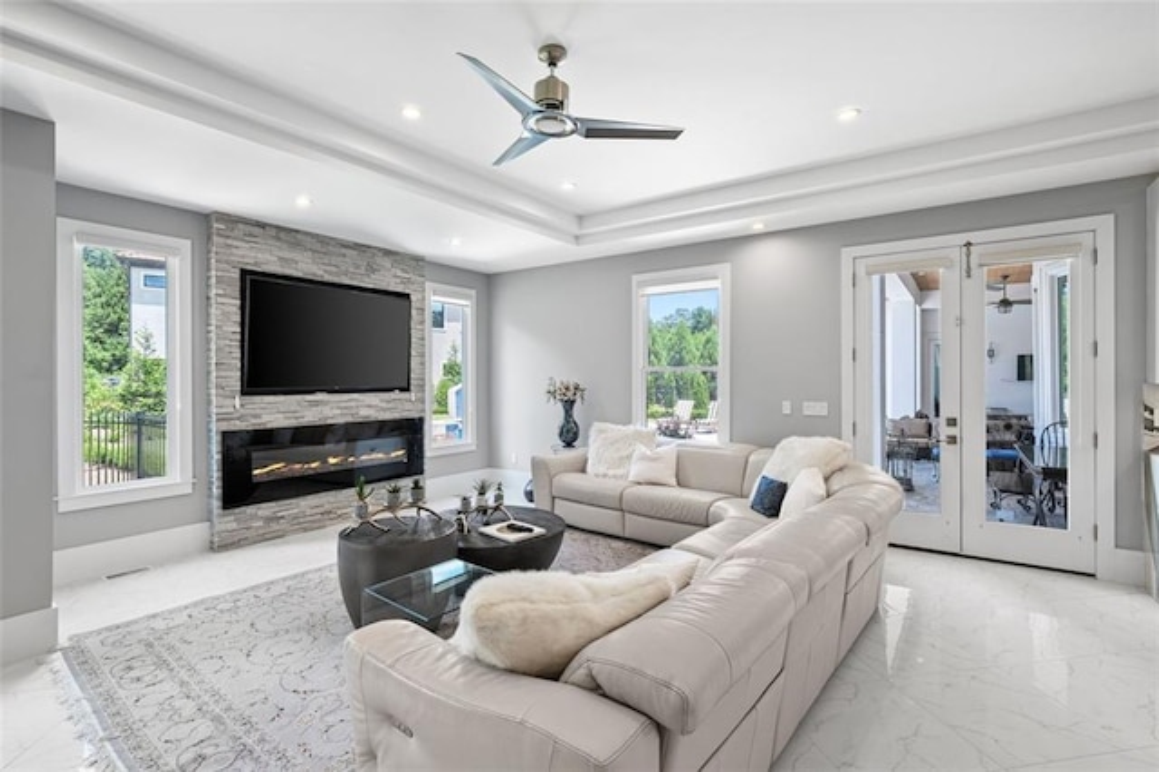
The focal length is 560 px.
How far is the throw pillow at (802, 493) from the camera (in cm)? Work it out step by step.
Opposite edges: (778, 516), (827, 489)
Actual size ≈ 34.7 cm
Apparent size = √((827 − 778)² + (516 − 489)²) = 56 px
Depth = focal length × actual size ÷ apparent size = 560 × 34.7 ÷ 56 = 347.0 cm
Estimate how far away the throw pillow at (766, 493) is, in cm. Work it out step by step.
Opposite edges: (774, 478), (761, 515)
Actual size ≈ 27.6 cm
Apparent size = √((774 − 761)² + (515 − 478)²) = 39 px
Depth = focal length × actual size ÷ apparent size = 560 × 27.6 ÷ 39 = 396.3 cm
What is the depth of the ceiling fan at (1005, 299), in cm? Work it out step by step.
Opposite edges: (1001, 274), (1029, 305)
Actual size ≈ 30.8 cm
Apparent size = √((1029 − 1001)² + (305 − 274)²) = 42 px
Depth = focal length × actual size ÷ apparent size = 560 × 30.8 ÷ 42 = 410.7 cm
